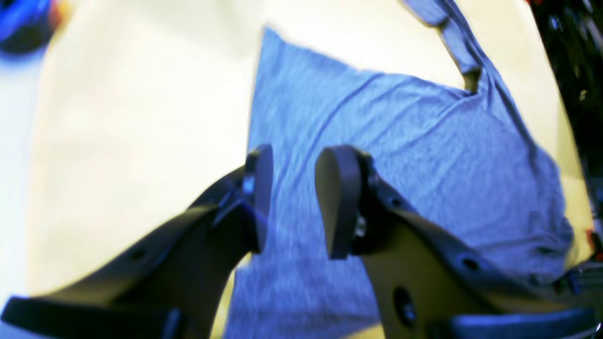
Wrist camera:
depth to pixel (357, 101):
34.2 cm
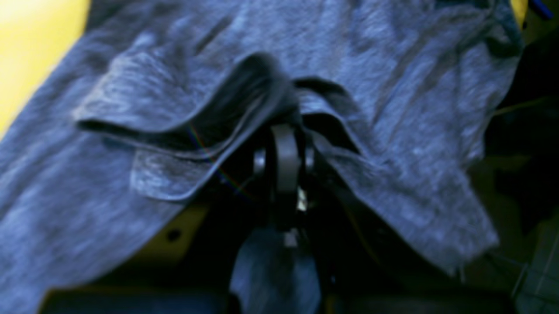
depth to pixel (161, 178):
9.9 cm
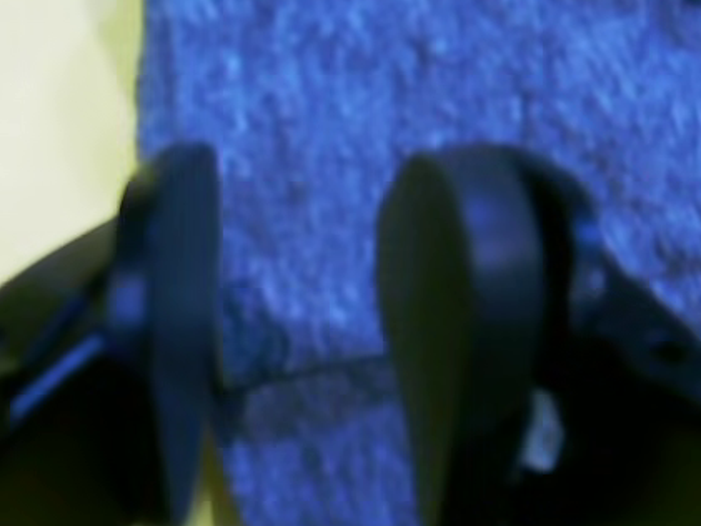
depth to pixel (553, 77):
20.2 cm
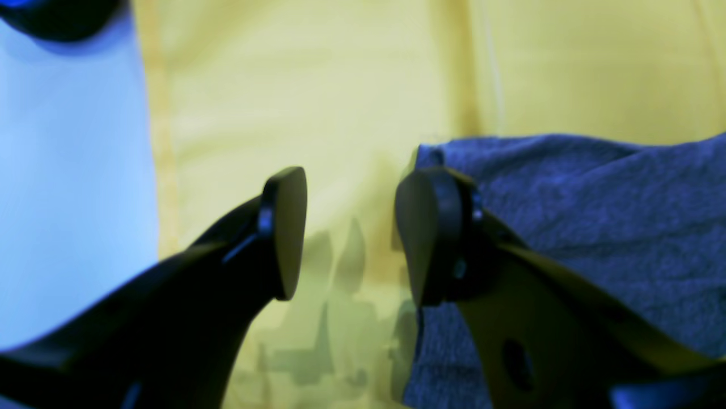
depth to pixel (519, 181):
20.8 cm
